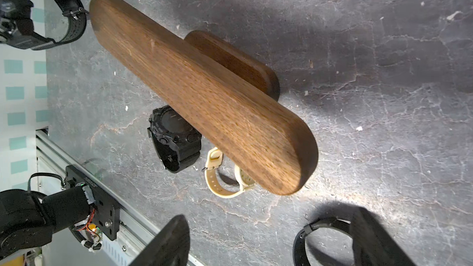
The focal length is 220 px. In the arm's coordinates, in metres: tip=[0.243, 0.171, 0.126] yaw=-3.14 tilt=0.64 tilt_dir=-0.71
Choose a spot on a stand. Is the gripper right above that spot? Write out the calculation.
Stand: pixel (199, 90)
Going straight down, the gripper lands at: (333, 159)
Error right in the image ≈ -0.074 m
Error up in the image ≈ 0.056 m
Image right, in the arm's axes = (cos(yaw), sin(yaw)) = (cos(-3.14), sin(-3.14)) = (-1.000, -0.002)
Image up, in the arm's axes = (-sin(yaw), cos(yaw)) = (0.002, -1.000)
Move = error right × image right + error up × image up = -0.074 × (-1.000, -0.002) + 0.056 × (0.002, -1.000) = (0.074, -0.056) m
Goal = tip + move = (0.243, 0.171) + (0.074, -0.056) = (0.317, 0.115) m
Distance to move = √(0.074² + (-0.056)²) = 0.093 m
Lined up (within 0.02 m)? 0.093 ≥ 0.02, so no
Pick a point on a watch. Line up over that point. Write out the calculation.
Watch: pixel (19, 0)
Going straight down, the gripper lands at: (333, 159)
Error right in the image ≈ -0.214 m
Error up in the image ≈ 0.120 m
Image right, in the arm's axes = (cos(yaw), sin(yaw)) = (cos(-3.14), sin(-3.14)) = (-1.000, -0.002)
Image up, in the arm's axes = (-sin(yaw), cos(yaw)) = (0.002, -1.000)
Move = error right × image right + error up × image up = -0.214 × (-1.000, -0.002) + 0.120 × (0.002, -1.000) = (0.214, -0.120) m
Goal = tip + move = (0.243, 0.171) + (0.214, -0.120) = (0.457, 0.051) m
Distance to move = √(0.214² + (-0.120)²) = 0.245 m
Lined up before moving (within 0.02 m)? 0.245 ≥ 0.02, so no
